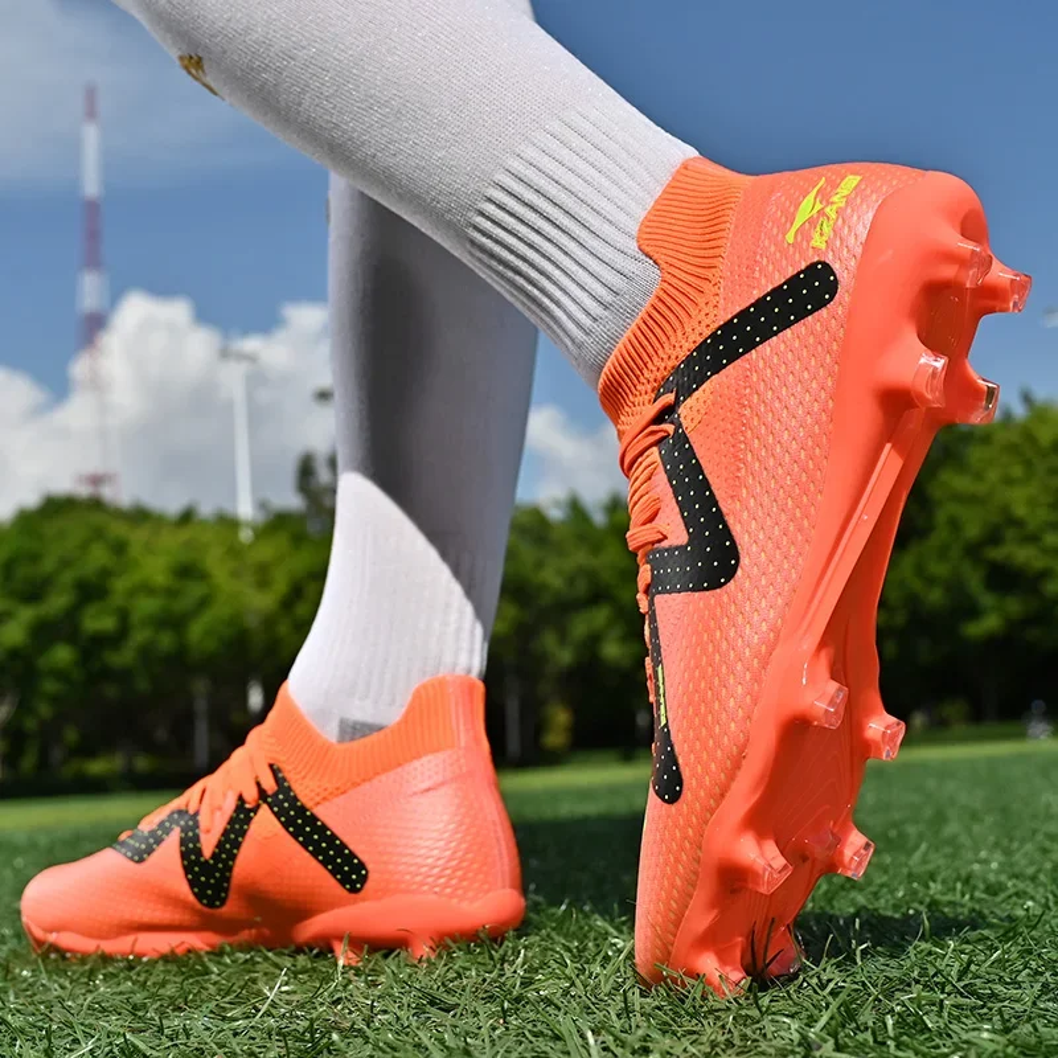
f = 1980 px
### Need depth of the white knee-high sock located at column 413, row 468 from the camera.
around 861mm

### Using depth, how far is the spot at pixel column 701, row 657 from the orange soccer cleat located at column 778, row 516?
around 51mm

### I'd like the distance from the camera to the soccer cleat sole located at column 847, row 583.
around 614mm

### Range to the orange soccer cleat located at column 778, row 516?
around 626mm

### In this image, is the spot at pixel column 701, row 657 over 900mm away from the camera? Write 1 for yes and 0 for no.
0

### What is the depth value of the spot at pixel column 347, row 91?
around 679mm

